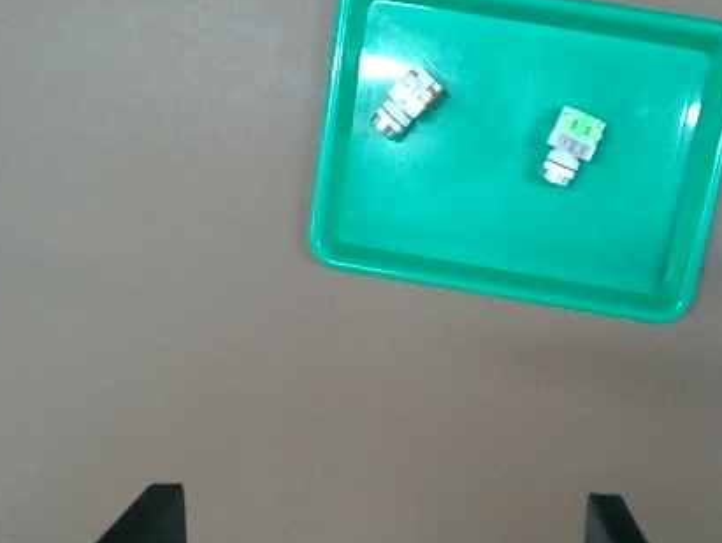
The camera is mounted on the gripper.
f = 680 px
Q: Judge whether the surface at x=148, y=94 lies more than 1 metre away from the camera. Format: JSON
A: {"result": false}
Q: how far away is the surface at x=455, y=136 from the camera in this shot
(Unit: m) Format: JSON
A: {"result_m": 0.59}
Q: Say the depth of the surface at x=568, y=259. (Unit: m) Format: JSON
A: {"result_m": 0.59}
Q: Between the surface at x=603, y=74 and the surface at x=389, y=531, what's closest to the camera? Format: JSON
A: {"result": "surface at x=603, y=74"}
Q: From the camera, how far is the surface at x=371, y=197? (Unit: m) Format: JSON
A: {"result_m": 0.61}
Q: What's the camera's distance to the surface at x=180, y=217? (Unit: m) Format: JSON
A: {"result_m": 0.64}
